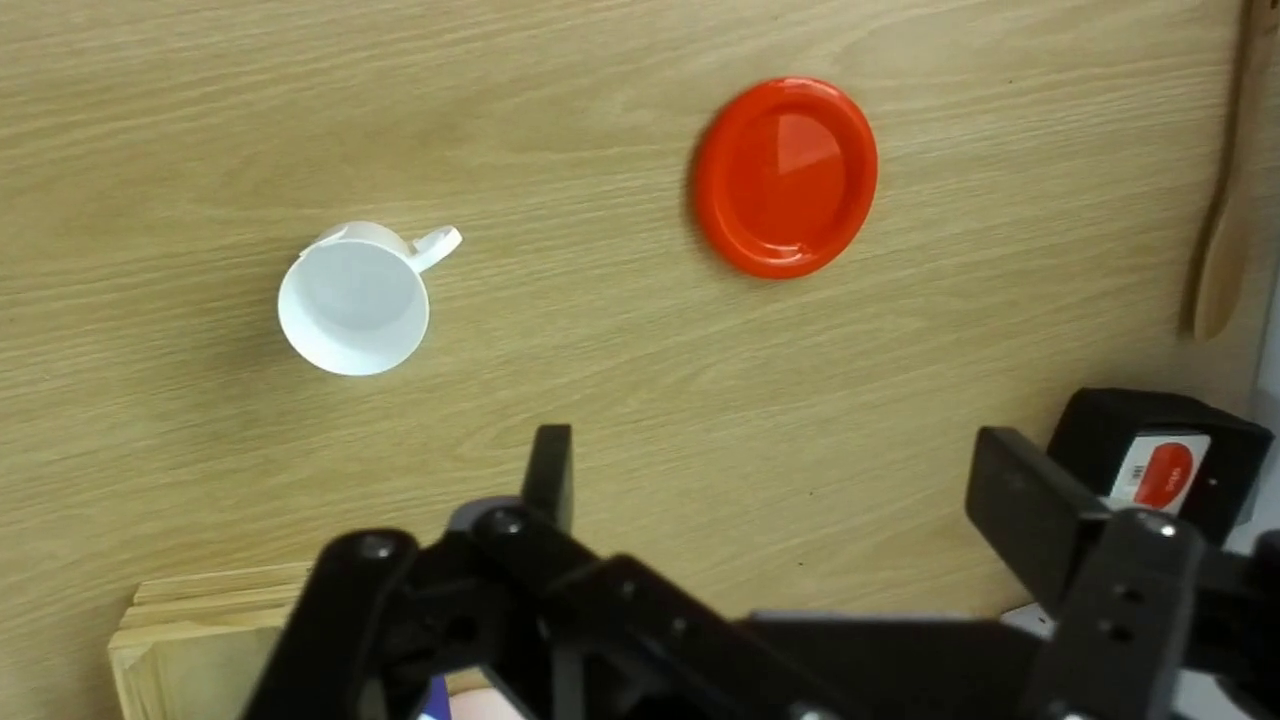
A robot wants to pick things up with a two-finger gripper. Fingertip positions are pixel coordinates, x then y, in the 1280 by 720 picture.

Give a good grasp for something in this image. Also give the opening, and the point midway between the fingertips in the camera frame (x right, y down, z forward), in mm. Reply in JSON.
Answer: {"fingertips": [[289, 243], [435, 319]], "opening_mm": 83, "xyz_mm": [-149, -44, 398]}

